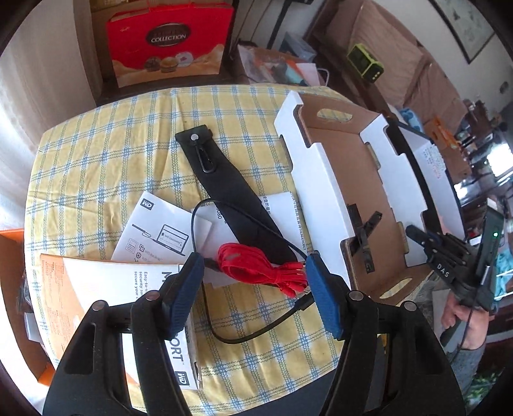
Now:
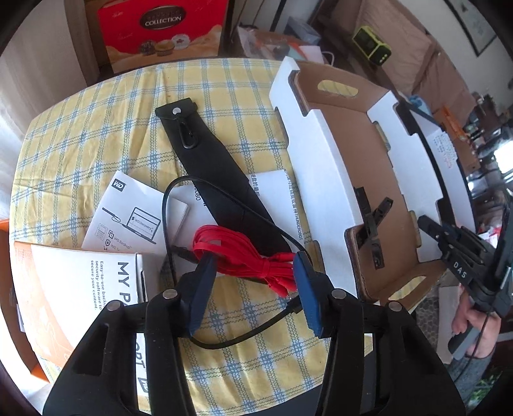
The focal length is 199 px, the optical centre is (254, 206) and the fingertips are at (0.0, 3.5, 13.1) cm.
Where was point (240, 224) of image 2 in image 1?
[255, 239]
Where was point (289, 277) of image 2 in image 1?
[298, 282]
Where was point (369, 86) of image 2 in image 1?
[363, 112]
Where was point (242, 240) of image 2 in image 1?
[258, 254]
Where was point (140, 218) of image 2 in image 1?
[169, 233]
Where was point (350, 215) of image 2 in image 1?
[344, 229]
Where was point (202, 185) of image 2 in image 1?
[222, 206]
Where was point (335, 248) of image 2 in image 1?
[333, 256]
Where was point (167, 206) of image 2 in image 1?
[194, 224]
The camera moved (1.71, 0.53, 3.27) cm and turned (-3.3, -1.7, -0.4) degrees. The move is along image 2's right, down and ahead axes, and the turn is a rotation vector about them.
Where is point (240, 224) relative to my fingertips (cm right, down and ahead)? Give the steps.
Match in image 1: (255, 239)
Lens distortion: small
Corrected for the turn = (255, 239) rotated by (3.3, 1.7, 0.4) degrees = (261, 227)
Parallax in x = 261 - 240 = 21 px
Pixels from centre = 261 - 254 = 7 px
Depth = (focal length * move right - pixels from centre * move ahead) / parallax = (199 * 1.71 - 7 * 3.27) / 21 = (340.29 - 22.89) / 21 = 317.4 / 21 = 15.1 cm
Right of the camera = (x - centre x) * depth / focal length = (240 - 254) * 15.1 / 199 = -1.1 cm
Down from the camera = (y - centre y) * depth / focal length = (224 - 206) * 15.1 / 199 = 1.4 cm
Offset = (right, down, depth) - fingertips = (-1.1, 1.4, 15.1) - (0.0, 3.5, 13.1) = (-1.1, -2.1, 2.0) cm
Between the fingers? no
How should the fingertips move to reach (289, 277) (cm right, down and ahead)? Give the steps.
Match in image 1: (298, 282)
Lens distortion: too large to triangulate
Estimated depth: about 13.0 cm
Right of the camera: about 2.4 cm
Down from the camera: about 4.9 cm
Offset = (right, down, depth) - fingertips = (2.4, 4.9, 13.0) - (0.0, 3.5, 13.1) = (2.4, 1.4, -0.1) cm
Between the fingers? maybe
